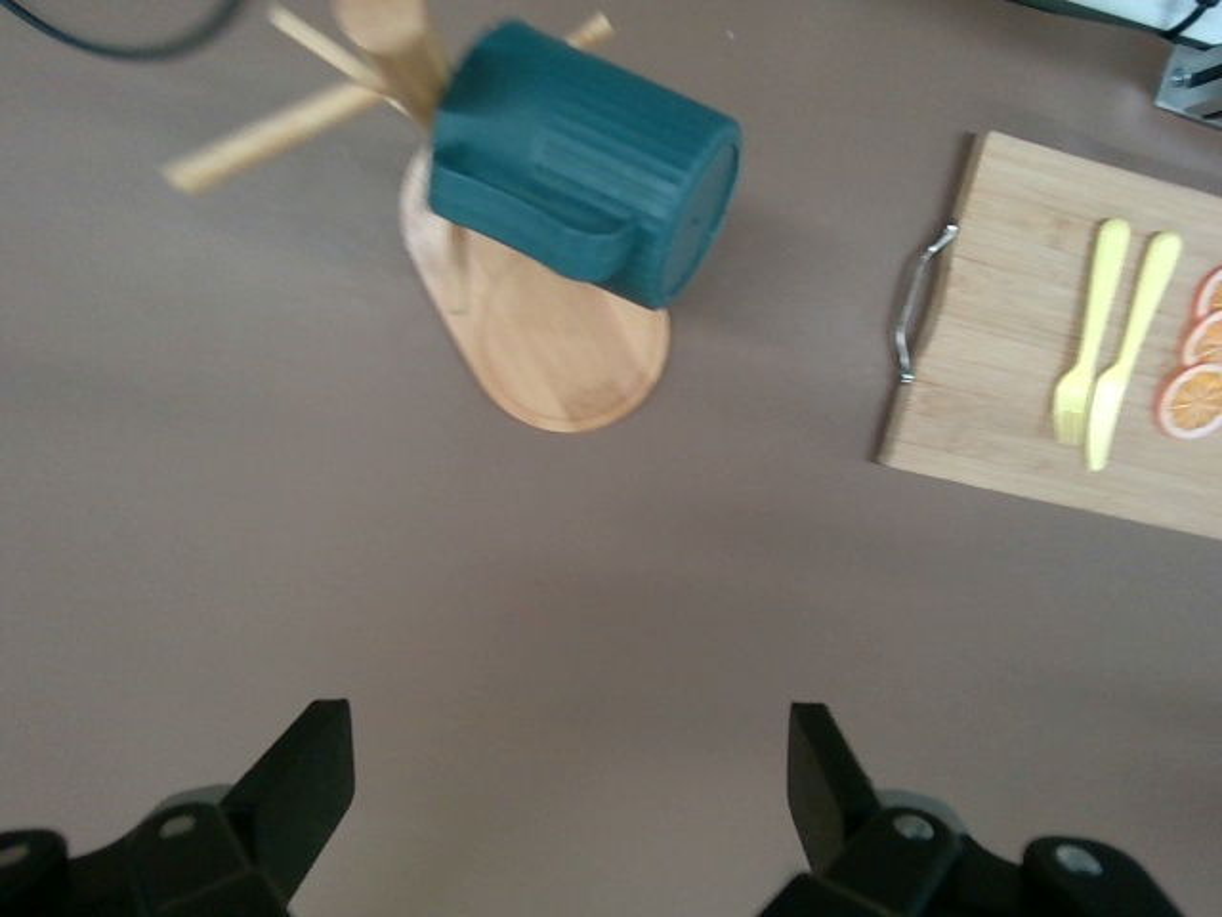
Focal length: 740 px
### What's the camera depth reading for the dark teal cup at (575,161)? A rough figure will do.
250 mm.

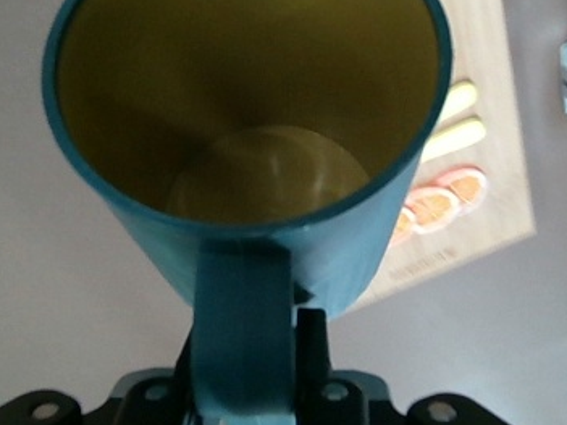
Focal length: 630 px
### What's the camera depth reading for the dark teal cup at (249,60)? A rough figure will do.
193 mm.

